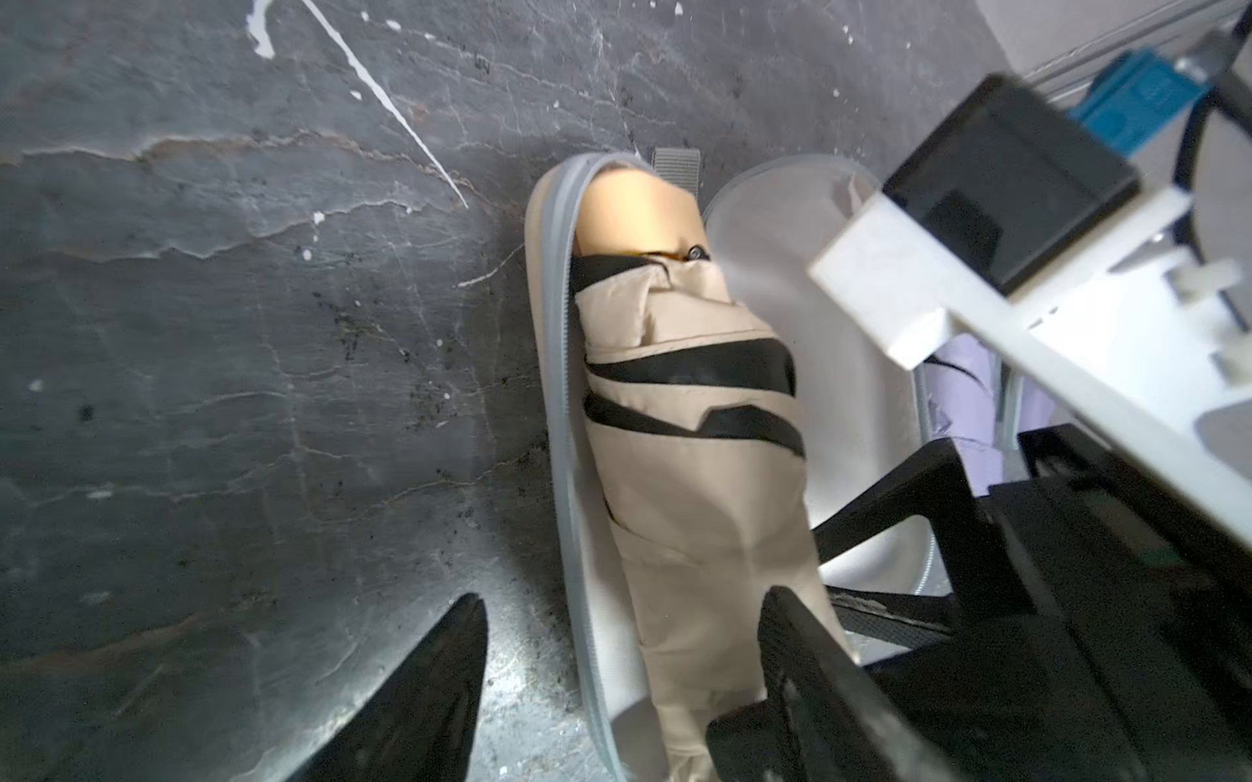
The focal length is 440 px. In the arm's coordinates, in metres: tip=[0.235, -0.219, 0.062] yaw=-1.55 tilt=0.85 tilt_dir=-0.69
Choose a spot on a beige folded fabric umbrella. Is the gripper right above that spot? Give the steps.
Beige folded fabric umbrella: at (692, 474)
Spot straight below the gripper: (525, 567)
Offset right in the image ≈ 0.017 m
Offset up in the image ≈ 0.029 m
Image right, in the arm's axes = (cos(yaw), sin(yaw)) = (cos(-1.55), sin(-1.55)) = (0.021, -1.000)
Image up, in the arm's axes = (-sin(yaw), cos(yaw)) = (1.000, 0.021)
Move = offset right × image right + offset up × image up = 0.017 × (0.021, -1.000) + 0.029 × (1.000, 0.021) = (0.029, -0.016) m
Goal = tip + move = (0.235, -0.219) + (0.029, -0.016) = (0.264, -0.235) m
Length of the move = √(0.029² + (-0.016)²) = 0.033 m
Lined up (within 0.02 m)? 0.033 ≥ 0.02, so no
